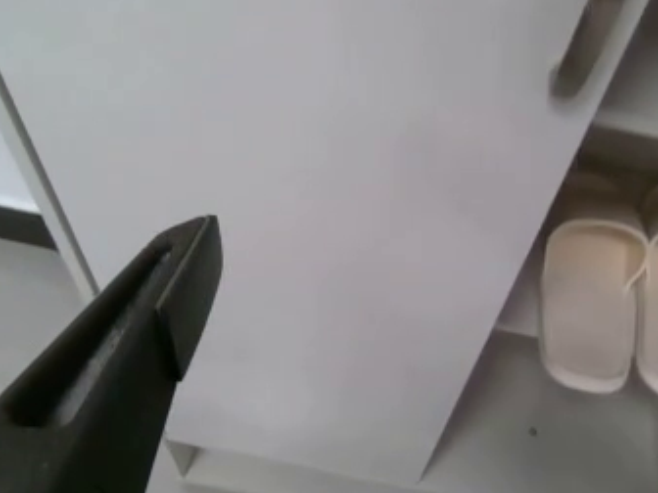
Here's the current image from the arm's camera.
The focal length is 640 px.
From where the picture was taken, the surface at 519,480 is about 0.54 m away.
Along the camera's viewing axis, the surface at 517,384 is 0.59 m out.
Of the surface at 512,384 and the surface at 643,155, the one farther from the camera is the surface at 512,384.
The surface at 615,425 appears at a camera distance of 0.56 m.
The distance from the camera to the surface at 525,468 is 0.54 m.
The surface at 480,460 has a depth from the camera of 0.55 m.
